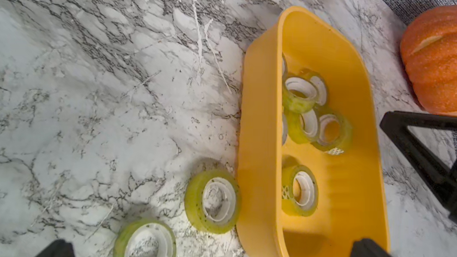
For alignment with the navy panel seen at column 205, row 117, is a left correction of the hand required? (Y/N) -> Not found
